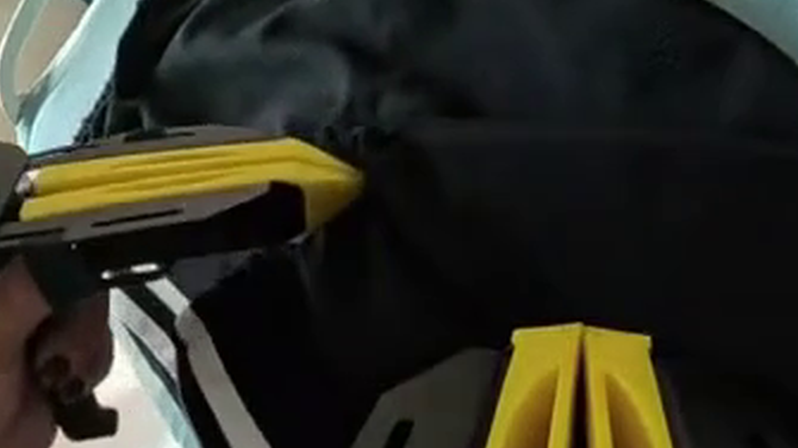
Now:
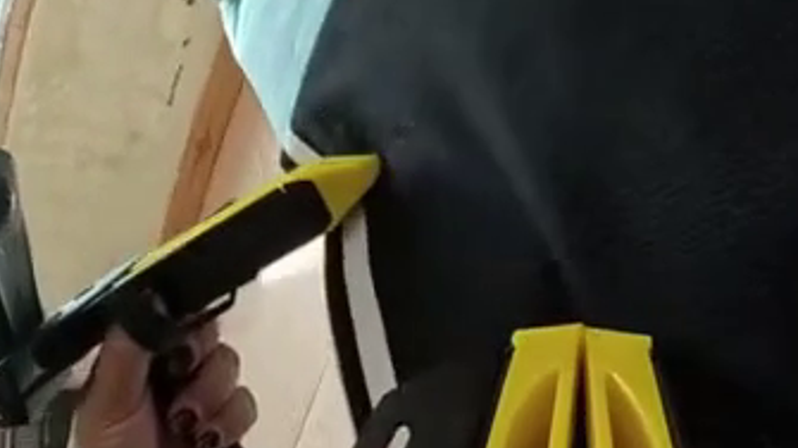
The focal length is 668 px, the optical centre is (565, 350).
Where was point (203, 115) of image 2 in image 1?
out of view
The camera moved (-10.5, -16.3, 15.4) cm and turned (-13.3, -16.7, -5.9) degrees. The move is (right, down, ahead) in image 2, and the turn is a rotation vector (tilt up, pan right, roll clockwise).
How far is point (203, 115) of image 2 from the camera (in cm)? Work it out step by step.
In image 1: out of view, so can't triangulate
Depth by eye ≈ 272.4 cm
